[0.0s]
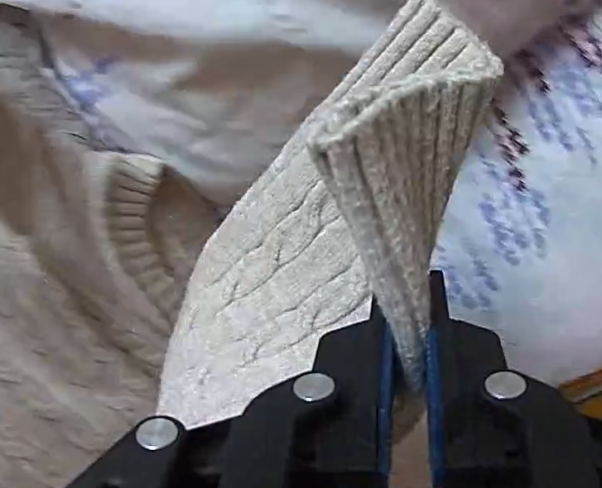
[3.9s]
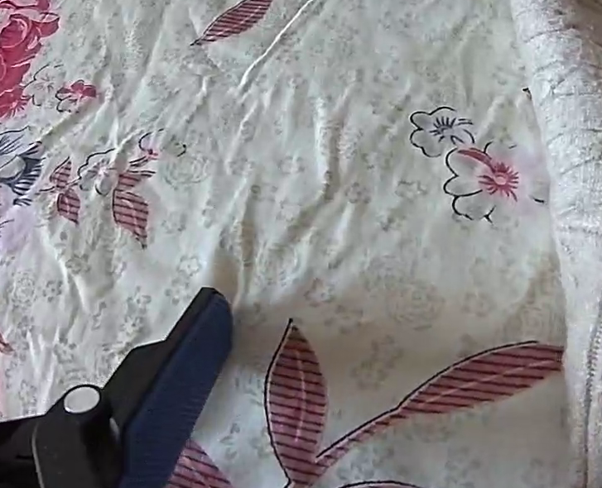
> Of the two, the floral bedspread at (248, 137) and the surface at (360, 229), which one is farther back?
floral bedspread at (248, 137)
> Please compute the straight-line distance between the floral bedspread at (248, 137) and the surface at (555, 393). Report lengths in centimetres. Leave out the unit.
11.0
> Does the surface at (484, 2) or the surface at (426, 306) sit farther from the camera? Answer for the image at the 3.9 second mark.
surface at (484, 2)
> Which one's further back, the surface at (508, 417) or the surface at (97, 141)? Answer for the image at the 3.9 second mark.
surface at (97, 141)
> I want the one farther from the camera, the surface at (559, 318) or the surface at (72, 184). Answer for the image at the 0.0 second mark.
surface at (559, 318)
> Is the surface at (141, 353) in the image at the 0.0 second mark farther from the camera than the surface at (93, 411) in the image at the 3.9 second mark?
yes
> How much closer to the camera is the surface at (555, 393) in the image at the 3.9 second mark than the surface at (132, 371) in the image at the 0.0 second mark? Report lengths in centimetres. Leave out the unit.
11.6
